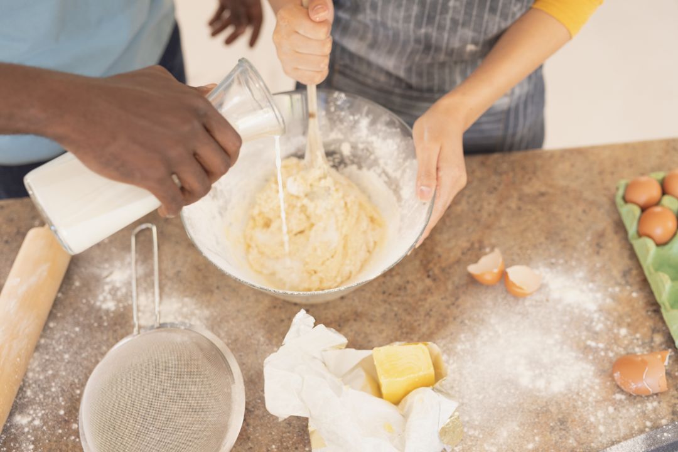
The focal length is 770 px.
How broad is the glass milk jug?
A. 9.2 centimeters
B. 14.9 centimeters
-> A. 9.2 centimeters
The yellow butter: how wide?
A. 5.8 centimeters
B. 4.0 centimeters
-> A. 5.8 centimeters
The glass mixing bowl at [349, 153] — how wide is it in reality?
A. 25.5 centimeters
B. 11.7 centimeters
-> A. 25.5 centimeters
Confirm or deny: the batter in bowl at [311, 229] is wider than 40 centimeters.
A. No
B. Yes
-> A. No
